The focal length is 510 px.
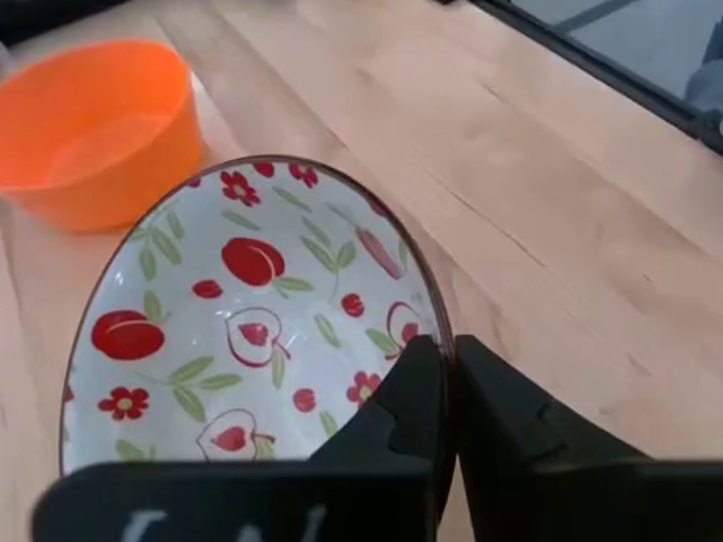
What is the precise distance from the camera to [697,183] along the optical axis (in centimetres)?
24.1

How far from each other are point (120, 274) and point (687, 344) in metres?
0.21

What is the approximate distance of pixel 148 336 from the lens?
0.15 meters

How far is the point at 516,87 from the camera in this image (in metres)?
0.30

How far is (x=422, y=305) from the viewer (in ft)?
0.37

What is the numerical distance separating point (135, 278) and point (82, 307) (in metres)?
0.13

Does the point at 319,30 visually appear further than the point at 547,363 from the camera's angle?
Yes

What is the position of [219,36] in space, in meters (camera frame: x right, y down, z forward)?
(-0.105, -0.174, 0.388)

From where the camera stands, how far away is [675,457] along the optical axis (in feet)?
0.58

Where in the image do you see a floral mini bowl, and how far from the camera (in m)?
(249,333), 0.152 m

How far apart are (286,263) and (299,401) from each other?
3.9 cm

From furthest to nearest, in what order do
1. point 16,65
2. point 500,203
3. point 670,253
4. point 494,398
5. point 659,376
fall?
1. point 16,65
2. point 500,203
3. point 670,253
4. point 659,376
5. point 494,398

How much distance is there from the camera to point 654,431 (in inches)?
6.98

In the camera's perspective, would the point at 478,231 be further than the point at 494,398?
Yes

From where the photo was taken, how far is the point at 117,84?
1.027ft

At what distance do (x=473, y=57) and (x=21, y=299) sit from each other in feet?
0.96

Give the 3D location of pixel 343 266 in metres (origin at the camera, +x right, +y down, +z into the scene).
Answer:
(-0.004, -0.001, 0.136)

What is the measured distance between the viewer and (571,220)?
239 millimetres
